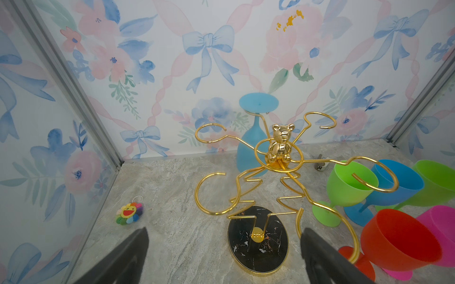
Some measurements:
**Output the position of the green cup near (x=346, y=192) relative to the camera: x, y, z in cm, axes x right, y forward, z up.**
(27.1, 35.0, -9.6)

